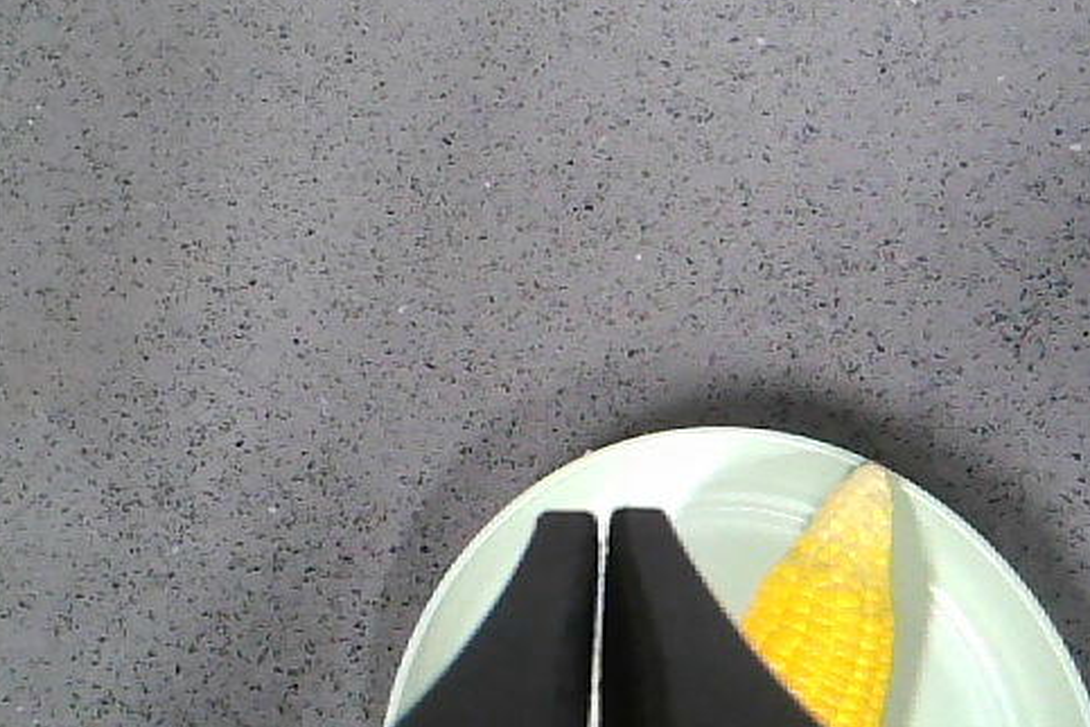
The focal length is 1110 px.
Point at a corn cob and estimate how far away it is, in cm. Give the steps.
Pixel: (818, 624)
Opposite edges: (748, 612), (892, 612)
Size in the image = 892 − 748 = 144 px
Real size ≈ 3.8 cm
Depth = focal length × real size / size in the image = 1110 × 3.8 / 144 = 29.3 cm
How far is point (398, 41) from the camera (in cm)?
42.3
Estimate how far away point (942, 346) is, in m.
0.347
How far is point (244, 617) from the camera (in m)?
0.370
